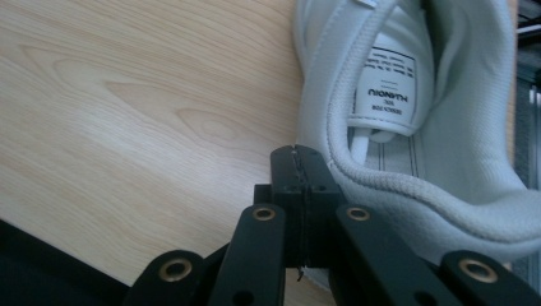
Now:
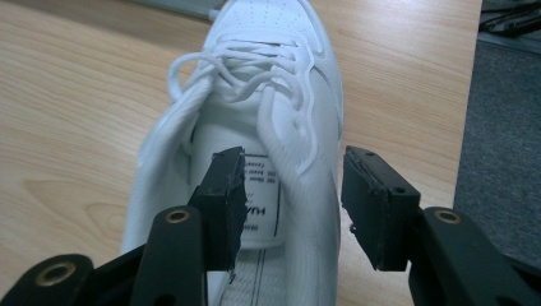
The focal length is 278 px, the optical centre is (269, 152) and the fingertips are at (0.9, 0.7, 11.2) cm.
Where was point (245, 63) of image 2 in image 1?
out of view
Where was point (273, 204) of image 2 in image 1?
[412, 95]
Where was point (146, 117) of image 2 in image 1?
[228, 38]
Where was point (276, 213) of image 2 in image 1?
[414, 103]
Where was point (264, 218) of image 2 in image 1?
[406, 105]
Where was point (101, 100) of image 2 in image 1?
[178, 16]
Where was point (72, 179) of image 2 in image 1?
[156, 84]
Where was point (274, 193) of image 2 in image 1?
[413, 85]
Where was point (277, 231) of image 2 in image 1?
[413, 120]
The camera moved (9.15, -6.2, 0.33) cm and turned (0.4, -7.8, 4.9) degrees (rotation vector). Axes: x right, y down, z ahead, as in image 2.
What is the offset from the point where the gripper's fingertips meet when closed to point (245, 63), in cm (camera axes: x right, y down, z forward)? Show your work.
Same point in image 1: out of view, so can't triangulate
Depth: about 14.1 cm
Right of the camera = (x - centre x) * depth / focal length = (245 - 269) * 14.1 / 278 = -1.2 cm
Down from the camera = (y - centre y) * depth / focal length = (63 - 152) * 14.1 / 278 = -4.5 cm
From the fingertips = (right, down, depth) - fingertips = (-1.2, -4.5, 14.1) - (0.9, 0.7, 11.2) = (-2.1, -5.2, 2.9) cm
Between the fingers? no
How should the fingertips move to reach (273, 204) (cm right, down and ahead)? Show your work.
Same point in image 1: (412, 95)
Lens distortion: small
Corrected for the turn = (412, 95) rotated by (-0.4, 7.8, -4.9) degrees = (457, 78)
Parallax in x = 457 - 273 = 184 px
Pixels from centre = 457 - 269 = 188 px
Depth = (focal length * move right - pixels from centre * move ahead) / parallax = (278 * 9.15 - 188 * 0.33) / 184 = (2543.7 - 62.04) / 184 = 2481.66 / 184 = 13.5 cm
Right of the camera = (x - centre x) * depth / focal length = (273 - 269) * 13.5 / 278 = 0.2 cm
Down from the camera = (y - centre y) * depth / focal length = (204 - 152) * 13.5 / 278 = 2.5 cm
From the fingertips = (right, down, depth) - fingertips = (0.2, 2.5, 13.5) - (0.9, 0.7, 11.2) = (-0.7, 1.8, 2.3) cm
Between the fingers? no
